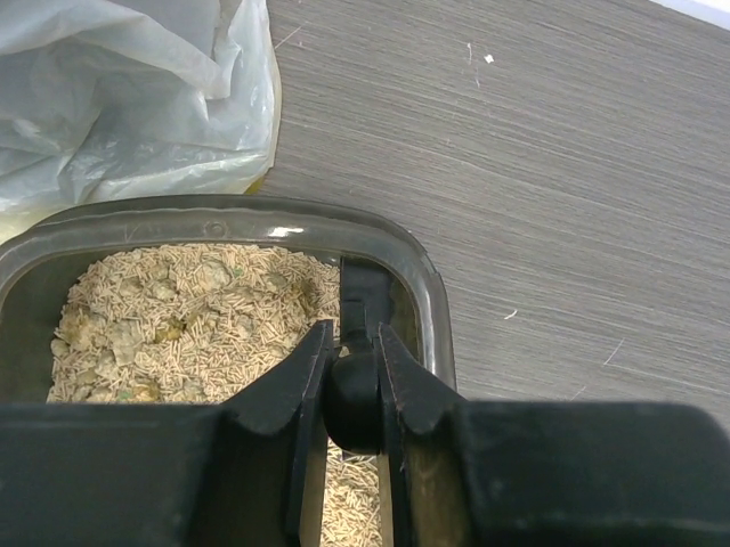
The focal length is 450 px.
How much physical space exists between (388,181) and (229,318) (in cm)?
15.4

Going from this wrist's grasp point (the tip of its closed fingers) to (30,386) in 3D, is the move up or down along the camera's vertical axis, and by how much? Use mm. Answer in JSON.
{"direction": "down", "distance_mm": 44}

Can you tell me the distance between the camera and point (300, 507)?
6.5 centimetres

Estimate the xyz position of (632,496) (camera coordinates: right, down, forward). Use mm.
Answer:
(18, 15, 30)

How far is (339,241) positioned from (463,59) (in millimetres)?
237

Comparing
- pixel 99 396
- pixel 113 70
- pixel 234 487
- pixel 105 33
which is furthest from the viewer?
pixel 99 396

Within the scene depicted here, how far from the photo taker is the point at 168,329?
28.2 centimetres

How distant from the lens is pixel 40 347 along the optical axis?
0.855 feet

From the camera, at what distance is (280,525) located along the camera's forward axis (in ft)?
0.20

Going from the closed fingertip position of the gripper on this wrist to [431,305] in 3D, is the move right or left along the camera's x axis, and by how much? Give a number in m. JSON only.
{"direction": "right", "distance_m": 0.038}

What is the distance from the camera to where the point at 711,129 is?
39.4 cm

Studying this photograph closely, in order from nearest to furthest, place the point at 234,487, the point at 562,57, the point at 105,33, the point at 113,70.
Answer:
1. the point at 234,487
2. the point at 105,33
3. the point at 113,70
4. the point at 562,57

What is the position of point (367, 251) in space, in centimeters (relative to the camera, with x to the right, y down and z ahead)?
(0.4, -1.3, 21.9)

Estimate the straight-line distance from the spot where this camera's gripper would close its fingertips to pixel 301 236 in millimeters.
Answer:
79

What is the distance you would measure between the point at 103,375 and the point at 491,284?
0.27 m

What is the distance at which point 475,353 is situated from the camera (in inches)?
13.34

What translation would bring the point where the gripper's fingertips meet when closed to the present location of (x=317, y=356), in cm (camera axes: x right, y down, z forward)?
(-0.8, 0.1, -4.0)

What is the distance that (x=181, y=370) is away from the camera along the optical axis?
283mm

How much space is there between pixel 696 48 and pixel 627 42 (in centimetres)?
6.8

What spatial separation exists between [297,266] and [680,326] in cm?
31.9

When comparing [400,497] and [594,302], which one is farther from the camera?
[594,302]

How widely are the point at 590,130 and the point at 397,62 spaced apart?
17.2cm

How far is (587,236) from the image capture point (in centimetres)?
36.4

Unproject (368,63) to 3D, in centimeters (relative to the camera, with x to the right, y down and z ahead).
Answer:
(0.8, -16.9, 35.0)

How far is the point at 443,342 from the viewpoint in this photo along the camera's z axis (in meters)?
0.23

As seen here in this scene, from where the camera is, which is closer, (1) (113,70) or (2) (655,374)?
(1) (113,70)

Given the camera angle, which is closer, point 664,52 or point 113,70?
point 113,70
